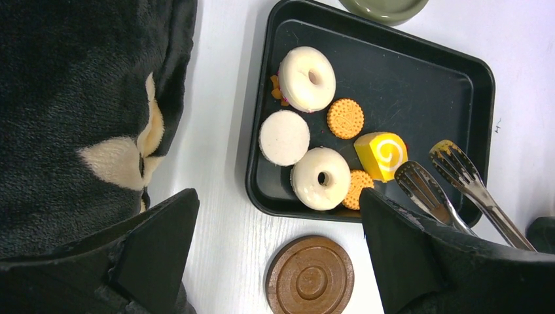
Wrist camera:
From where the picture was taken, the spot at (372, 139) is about 32.8cm away.
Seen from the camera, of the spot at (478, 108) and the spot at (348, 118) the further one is the spot at (478, 108).
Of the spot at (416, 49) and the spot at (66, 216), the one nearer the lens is the spot at (66, 216).
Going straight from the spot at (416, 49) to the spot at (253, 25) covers 21.7cm.
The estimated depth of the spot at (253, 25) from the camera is 31.6cm.
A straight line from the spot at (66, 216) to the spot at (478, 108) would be 49.0cm long.
